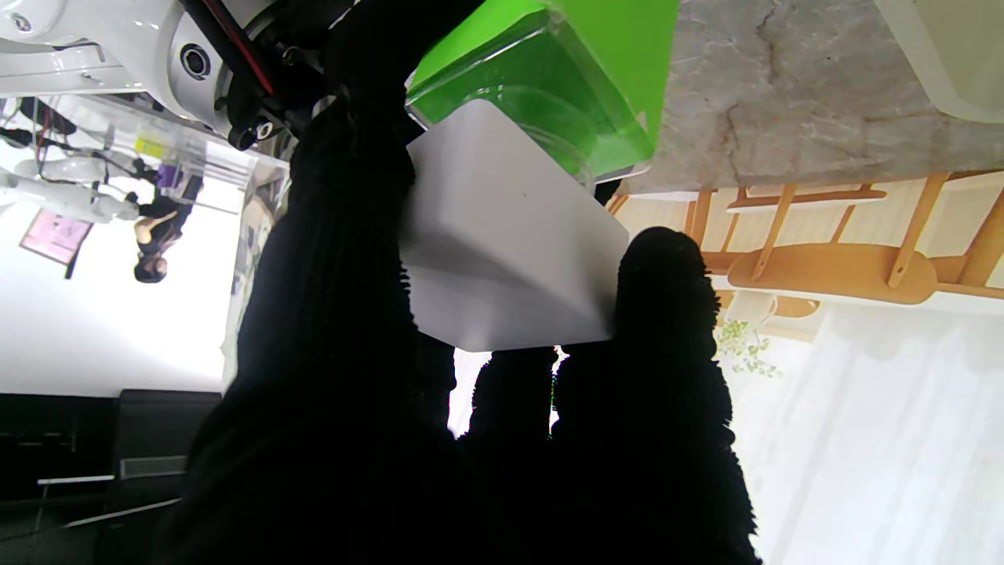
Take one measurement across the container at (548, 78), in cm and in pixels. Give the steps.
Physical size ≈ 7.8 cm
Edge pixels: (420, 63), (663, 99)
Size in pixels = √((663 − 420)² + (99 − 63)²) = 246 px
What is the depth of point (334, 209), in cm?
6.5
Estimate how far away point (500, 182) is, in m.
0.085
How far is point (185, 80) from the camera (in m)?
0.174
